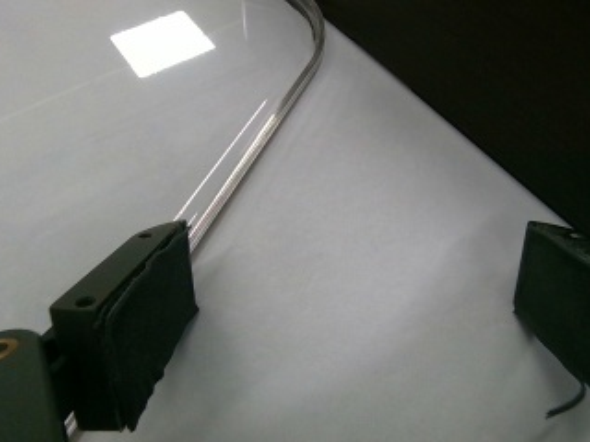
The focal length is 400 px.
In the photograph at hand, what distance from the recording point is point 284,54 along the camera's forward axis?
14.6 centimetres

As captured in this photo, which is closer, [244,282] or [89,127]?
[244,282]

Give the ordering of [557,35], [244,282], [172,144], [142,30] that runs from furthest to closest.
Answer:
[142,30] > [172,144] > [244,282] > [557,35]

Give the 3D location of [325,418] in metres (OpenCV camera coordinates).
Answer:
(0.007, 0.045, 0.090)

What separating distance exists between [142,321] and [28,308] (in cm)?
5.5

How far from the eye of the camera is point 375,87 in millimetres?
135

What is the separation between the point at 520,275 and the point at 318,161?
65mm

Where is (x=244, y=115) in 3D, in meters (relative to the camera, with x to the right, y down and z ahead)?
(-0.016, -0.035, 0.133)

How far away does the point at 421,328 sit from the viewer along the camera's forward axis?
98 millimetres

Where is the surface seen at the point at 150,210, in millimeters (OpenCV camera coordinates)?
(-42, -3, 119)

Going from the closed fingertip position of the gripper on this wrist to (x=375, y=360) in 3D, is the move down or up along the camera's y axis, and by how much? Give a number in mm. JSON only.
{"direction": "down", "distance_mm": 26}

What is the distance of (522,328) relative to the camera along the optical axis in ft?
0.303

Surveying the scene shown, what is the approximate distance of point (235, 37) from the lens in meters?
0.151

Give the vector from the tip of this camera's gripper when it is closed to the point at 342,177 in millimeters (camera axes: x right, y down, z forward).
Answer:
(-2, -21, 7)

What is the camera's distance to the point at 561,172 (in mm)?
98

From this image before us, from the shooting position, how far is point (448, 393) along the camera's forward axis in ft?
0.297

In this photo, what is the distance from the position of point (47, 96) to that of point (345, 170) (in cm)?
10.7

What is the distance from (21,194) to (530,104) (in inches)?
5.69

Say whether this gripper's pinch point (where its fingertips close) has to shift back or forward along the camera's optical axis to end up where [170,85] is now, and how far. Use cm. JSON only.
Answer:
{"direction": "forward", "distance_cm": 2.9}

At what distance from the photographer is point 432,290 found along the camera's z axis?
4.02 inches

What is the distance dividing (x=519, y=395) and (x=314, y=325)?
51mm

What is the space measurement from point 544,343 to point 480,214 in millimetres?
42

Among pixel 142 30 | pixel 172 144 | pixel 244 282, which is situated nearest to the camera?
pixel 244 282

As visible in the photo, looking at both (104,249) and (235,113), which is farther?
(235,113)

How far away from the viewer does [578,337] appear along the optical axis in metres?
0.070

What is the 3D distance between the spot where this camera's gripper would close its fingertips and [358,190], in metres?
0.017

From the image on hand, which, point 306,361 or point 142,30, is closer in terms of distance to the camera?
point 306,361
